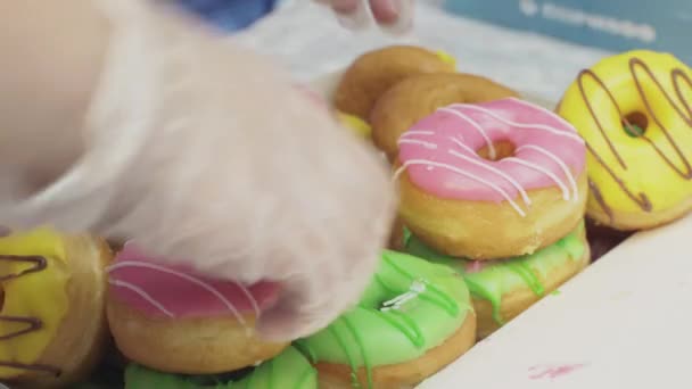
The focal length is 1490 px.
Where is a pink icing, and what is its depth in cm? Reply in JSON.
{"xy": [485, 178], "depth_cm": 69.3}
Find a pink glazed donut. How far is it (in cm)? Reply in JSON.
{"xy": [491, 180], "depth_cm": 69.2}
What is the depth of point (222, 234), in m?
0.505
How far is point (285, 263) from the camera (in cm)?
52.5
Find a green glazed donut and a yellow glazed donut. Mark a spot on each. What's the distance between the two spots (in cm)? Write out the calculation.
Green glazed donut: at (511, 274), depth ≈ 70.7 cm
Yellow glazed donut: at (635, 137), depth ≈ 76.7 cm
Offset in the image plane ≈ 9.8 cm
Depth offset = 76.7 - 70.7 = 6.0 cm
Distance = √(offset in the image plane² + depth offset²) = √(9.8² + 6.0²) = 11.5 cm
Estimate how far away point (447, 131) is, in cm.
72.5
